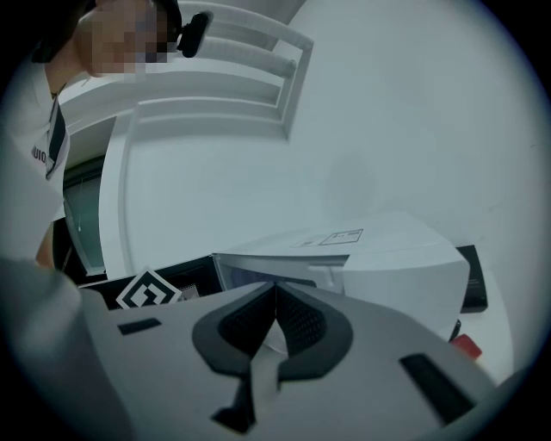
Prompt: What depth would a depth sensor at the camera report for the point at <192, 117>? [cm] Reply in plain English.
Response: 53.5 cm or so.

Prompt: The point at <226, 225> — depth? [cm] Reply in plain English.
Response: The camera is 55.5 cm from the point at <226, 225>.

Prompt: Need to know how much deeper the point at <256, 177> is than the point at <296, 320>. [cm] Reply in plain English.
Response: Around 58.4 cm deeper.

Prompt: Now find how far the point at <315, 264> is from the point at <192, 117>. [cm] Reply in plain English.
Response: Somewhere around 87.9 cm.

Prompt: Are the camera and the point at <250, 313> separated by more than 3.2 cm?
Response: Yep.

